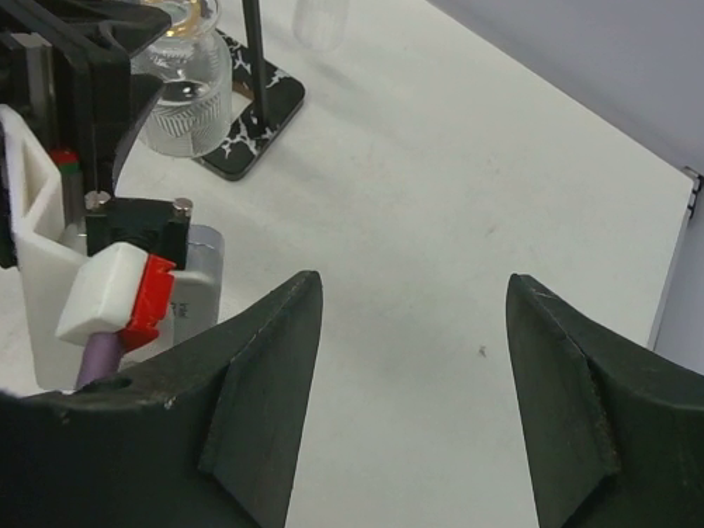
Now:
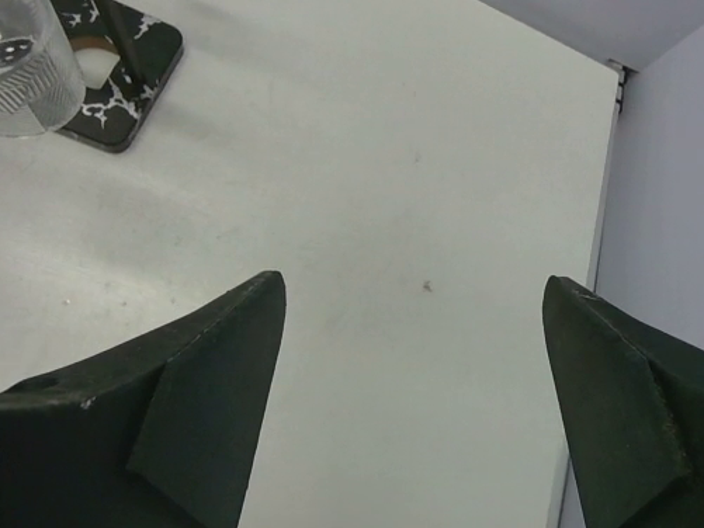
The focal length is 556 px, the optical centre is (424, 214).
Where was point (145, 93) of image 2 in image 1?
[266, 134]
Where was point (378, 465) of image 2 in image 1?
[409, 514]
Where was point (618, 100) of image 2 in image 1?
[691, 206]
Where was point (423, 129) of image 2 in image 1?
[500, 204]
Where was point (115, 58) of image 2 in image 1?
[247, 101]
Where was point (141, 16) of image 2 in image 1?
[275, 69]
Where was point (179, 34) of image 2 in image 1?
[302, 89]
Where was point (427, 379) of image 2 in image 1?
[469, 440]
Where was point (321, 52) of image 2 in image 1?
[420, 122]
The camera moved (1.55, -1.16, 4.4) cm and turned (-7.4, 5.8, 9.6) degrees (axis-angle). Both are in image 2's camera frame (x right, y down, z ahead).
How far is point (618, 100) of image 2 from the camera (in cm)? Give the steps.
Match in image 1: (691, 206)
Lens distortion: small
Corrected for the turn = (691, 206) rotated by (7.4, -5.8, -9.6) degrees = (618, 97)
Parallax in y = 97 - 100 = -3 px, too small to triangulate
Depth by eye ≈ 75.0 cm
